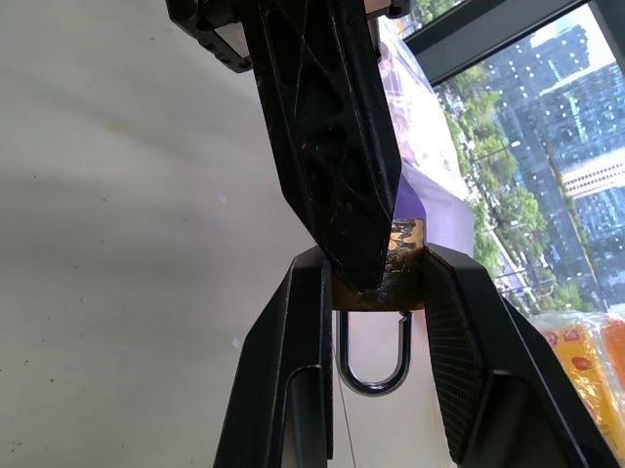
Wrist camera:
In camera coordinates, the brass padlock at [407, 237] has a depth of 10 cm.
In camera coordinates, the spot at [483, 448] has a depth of 6 cm.
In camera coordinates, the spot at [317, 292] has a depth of 7 cm.
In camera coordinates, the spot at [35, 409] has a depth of 13 cm.
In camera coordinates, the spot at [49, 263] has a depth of 15 cm.
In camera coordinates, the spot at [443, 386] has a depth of 8 cm.
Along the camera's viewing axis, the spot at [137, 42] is 24 cm out.
